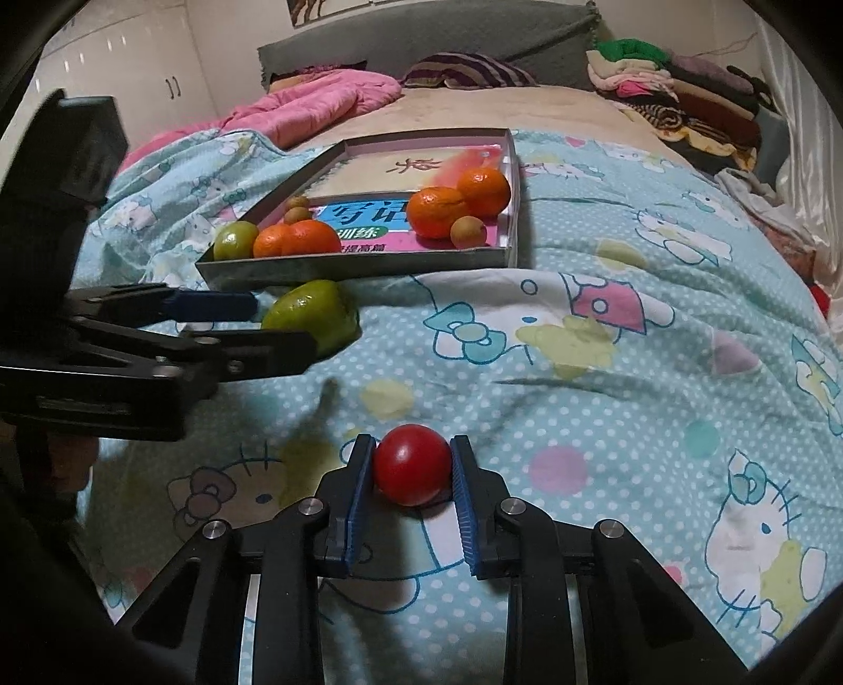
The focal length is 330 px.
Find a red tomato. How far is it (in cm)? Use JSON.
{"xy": [411, 464], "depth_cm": 10.5}
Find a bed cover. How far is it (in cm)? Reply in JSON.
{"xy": [580, 369], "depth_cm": 12.1}
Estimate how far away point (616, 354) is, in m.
0.12
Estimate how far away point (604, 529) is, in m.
0.06
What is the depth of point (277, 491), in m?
0.12
